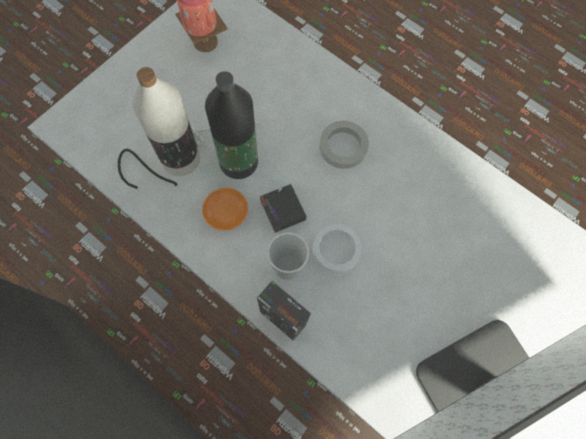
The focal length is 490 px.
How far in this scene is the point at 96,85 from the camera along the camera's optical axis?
1168 millimetres

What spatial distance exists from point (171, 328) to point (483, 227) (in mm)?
1238

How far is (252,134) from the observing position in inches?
37.60

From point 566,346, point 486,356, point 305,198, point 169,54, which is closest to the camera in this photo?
point 566,346

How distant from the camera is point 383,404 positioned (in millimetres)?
947

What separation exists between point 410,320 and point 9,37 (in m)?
2.269

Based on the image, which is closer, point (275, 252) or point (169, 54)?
point (275, 252)

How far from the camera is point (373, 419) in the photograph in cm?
93.8

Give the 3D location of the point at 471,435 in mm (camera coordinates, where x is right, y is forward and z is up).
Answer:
(226, 621, -274)

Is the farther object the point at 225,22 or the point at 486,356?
the point at 225,22

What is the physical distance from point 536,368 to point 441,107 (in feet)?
5.355

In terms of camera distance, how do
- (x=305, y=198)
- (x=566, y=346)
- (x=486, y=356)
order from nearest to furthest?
(x=566, y=346) < (x=486, y=356) < (x=305, y=198)

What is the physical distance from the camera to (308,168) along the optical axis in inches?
43.73

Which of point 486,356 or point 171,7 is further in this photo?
point 171,7

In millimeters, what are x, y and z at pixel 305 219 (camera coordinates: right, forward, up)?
(28, 1060, 1)

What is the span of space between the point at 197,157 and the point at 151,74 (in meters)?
0.286

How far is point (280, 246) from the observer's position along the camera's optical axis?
98.3 cm

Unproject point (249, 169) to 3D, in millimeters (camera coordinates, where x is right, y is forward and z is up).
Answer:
(-95, 1070, 109)

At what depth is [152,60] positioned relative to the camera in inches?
47.11

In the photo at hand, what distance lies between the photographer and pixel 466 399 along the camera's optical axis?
84.2 centimetres

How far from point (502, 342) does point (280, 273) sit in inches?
18.37

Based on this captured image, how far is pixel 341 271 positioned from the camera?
1015 mm

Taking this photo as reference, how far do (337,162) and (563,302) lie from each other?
55.8cm
